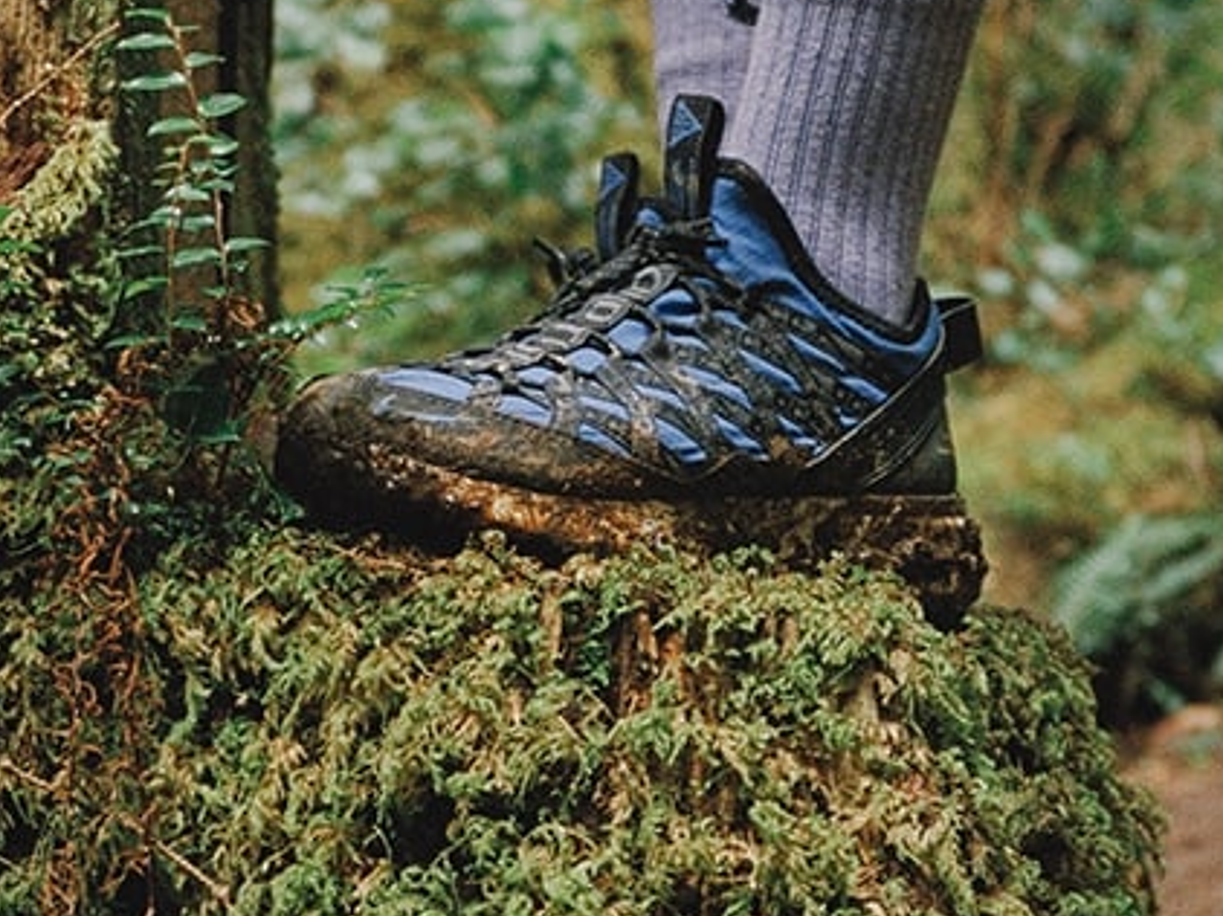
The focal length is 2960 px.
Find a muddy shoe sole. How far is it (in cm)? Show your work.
Position in the image: (641, 520)
Edge pixels: (276, 476), (981, 555)
Size in the image = sqrt((981 - 276)^2 + (555 - 476)^2) = 709 px
Real size: about 26.1 cm
Distance from the camera = focal length * real size / size in the image = 2960 * 26.1 / 709 = 109.0 cm
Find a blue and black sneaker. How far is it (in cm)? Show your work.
Position in the image: (668, 404)
Edge pixels: (285, 424), (975, 357)
Size in the image = sqrt((975 - 285)^2 + (424 - 357)^2) = 693 px
Real size: about 25.5 cm
Distance from the camera = focal length * real size / size in the image = 2960 * 25.5 / 693 = 108.9 cm
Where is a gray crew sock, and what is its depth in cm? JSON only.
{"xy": [870, 15], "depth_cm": 110.3}
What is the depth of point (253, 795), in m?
1.021
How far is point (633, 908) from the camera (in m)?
0.943
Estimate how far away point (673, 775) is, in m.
0.968
